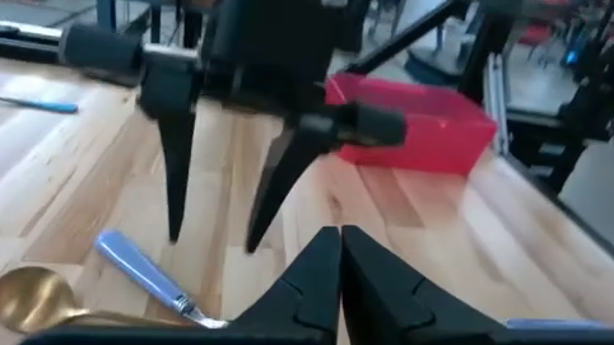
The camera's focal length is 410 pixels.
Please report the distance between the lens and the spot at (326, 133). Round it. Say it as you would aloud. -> Twenty-two centimetres
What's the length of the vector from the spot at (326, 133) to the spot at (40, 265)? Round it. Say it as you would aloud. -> Twenty centimetres
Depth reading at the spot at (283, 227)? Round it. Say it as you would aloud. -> Thirty-four centimetres
